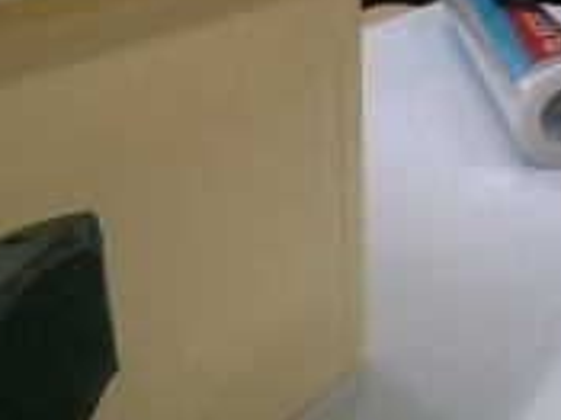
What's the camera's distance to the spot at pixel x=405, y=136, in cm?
Roughly 40.8 centimetres from the viewpoint.
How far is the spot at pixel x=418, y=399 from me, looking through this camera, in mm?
The camera is 228 millimetres from the spot at pixel x=418, y=399.
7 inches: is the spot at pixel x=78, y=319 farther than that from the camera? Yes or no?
No.
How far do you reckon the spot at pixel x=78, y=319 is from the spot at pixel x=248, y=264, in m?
Roughly 0.104 metres.
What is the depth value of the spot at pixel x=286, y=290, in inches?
It's roughly 8.0 inches from the lens.
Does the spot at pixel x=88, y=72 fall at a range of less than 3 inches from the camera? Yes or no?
No.
